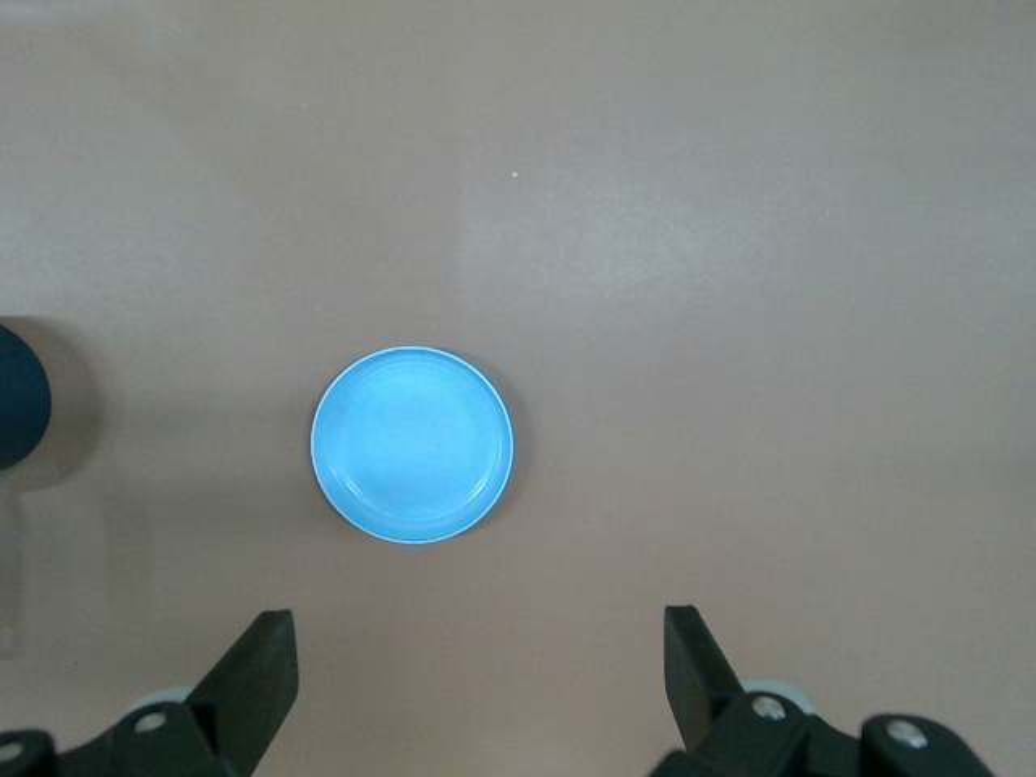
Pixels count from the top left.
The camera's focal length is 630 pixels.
The breadth of the blue plate is about 0.20 metres.
The picture puts the blue plate at a depth of 0.63 metres.
